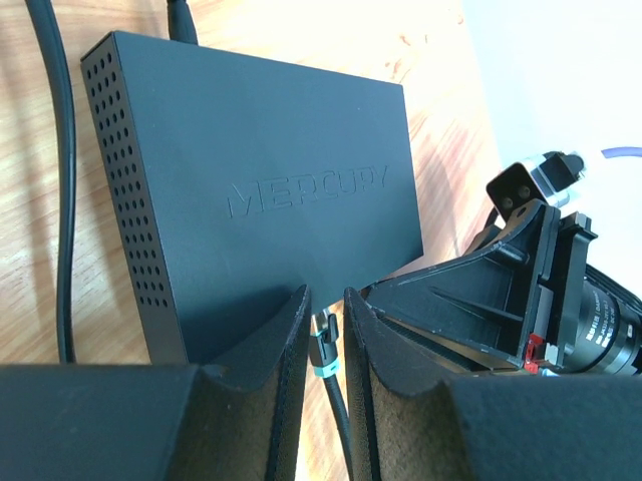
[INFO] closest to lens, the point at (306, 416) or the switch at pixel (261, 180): The switch at pixel (261, 180).
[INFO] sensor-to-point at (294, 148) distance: 15 cm.
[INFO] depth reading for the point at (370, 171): 19 cm.
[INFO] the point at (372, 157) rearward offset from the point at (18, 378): 16 cm.
